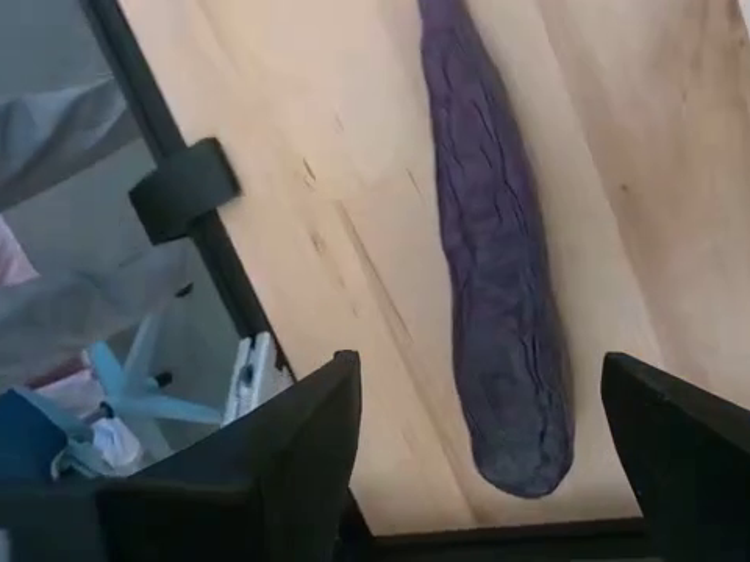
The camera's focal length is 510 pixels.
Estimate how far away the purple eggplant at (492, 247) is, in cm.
15.5
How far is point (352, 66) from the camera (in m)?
0.17
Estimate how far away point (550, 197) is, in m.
0.16
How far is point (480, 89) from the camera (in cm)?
14.5
